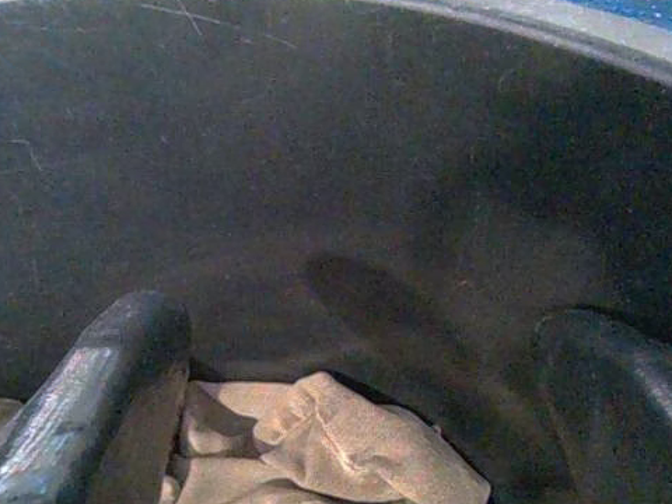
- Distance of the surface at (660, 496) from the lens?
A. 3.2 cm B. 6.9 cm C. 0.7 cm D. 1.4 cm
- B. 6.9 cm
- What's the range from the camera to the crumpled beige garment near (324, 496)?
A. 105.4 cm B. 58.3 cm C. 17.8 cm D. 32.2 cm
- C. 17.8 cm
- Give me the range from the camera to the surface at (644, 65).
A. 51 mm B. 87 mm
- B. 87 mm
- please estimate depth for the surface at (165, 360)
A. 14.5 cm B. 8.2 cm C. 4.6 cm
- B. 8.2 cm
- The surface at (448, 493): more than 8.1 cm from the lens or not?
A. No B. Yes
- B. Yes
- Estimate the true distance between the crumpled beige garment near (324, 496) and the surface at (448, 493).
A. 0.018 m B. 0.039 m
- B. 0.039 m
